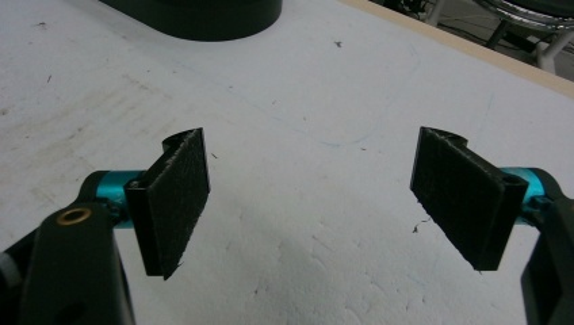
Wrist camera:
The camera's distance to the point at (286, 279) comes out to 152 millimeters.
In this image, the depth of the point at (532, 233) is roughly 182 millimeters.
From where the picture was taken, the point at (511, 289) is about 159 millimeters away.
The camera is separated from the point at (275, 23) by 300 millimeters.
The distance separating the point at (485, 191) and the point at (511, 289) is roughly 123 millimeters.
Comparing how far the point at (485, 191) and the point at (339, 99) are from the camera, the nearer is the point at (485, 191).
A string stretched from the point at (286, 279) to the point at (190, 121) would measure 128 millimeters.
